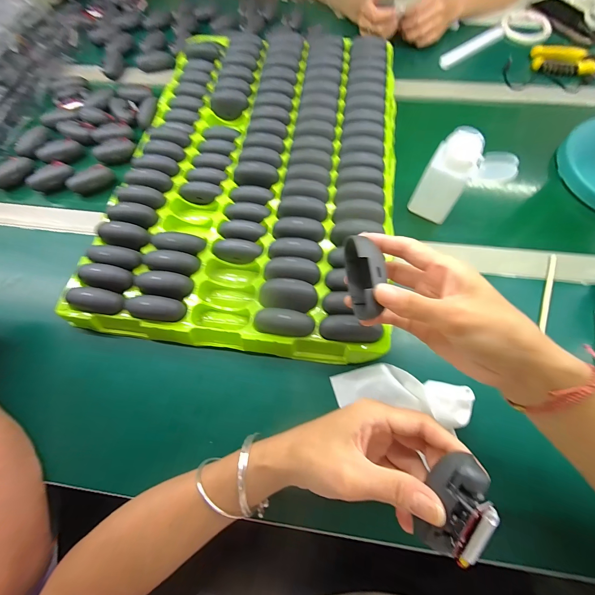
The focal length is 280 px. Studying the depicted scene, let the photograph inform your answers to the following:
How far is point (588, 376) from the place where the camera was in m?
0.17

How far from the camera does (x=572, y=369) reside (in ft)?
0.55

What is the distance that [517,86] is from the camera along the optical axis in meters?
0.47

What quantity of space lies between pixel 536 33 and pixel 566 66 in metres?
0.14

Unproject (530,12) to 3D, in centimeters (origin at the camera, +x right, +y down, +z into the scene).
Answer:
(47.5, -57.8, 55.5)

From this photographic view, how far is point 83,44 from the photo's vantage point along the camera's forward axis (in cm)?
58.8

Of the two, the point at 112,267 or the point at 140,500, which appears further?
the point at 112,267

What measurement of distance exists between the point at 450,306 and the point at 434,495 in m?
0.12

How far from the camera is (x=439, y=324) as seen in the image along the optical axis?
0.19 metres

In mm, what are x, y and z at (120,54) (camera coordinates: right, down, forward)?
(-335, -463, 550)

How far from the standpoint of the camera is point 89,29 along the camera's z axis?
0.57 metres

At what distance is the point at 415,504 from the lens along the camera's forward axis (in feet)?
0.55

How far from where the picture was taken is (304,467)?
0.20 metres

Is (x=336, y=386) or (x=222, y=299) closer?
(x=336, y=386)

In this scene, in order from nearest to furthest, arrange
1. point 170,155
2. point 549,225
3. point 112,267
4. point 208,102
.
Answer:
1. point 112,267
2. point 170,155
3. point 208,102
4. point 549,225

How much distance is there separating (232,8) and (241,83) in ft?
0.91

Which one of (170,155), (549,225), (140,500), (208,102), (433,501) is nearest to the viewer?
(433,501)

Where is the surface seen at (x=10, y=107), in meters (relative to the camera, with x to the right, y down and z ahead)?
(-0.483, -0.321, 0.493)

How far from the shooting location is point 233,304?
0.36 metres

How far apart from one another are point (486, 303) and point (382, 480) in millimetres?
137

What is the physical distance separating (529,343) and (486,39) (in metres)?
0.67

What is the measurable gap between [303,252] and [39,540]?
383 mm

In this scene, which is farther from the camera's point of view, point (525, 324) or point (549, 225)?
point (549, 225)
